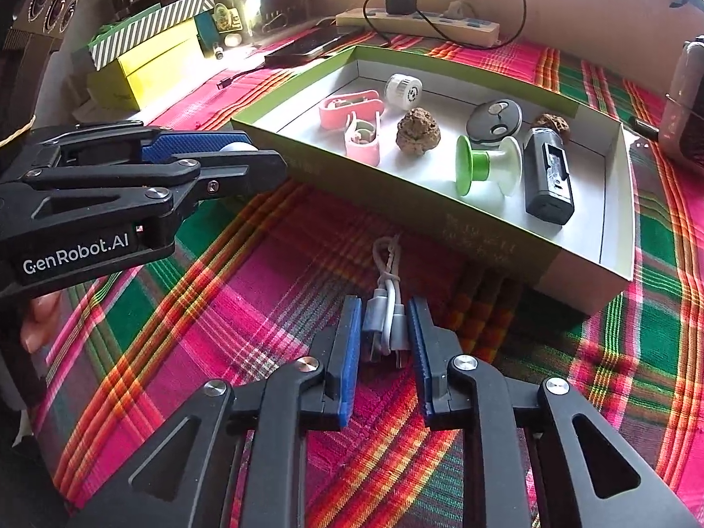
**Question:** With the phone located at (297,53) as the goal, is the required motion of the walnut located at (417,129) to the left or to the right in the image?
**Answer:** left

**Question:** The camera is staying still. Which way should the power strip move so it's centred from side to side in the photo?
**Answer:** left

**Question:** Is the walnut too wide to fit between the fingers when they open to 1.1 cm?
**Answer:** yes

**Question:** Which is true of the walnut compared with the phone: it is farther from the camera, or it is closer to the camera?
**Answer:** closer

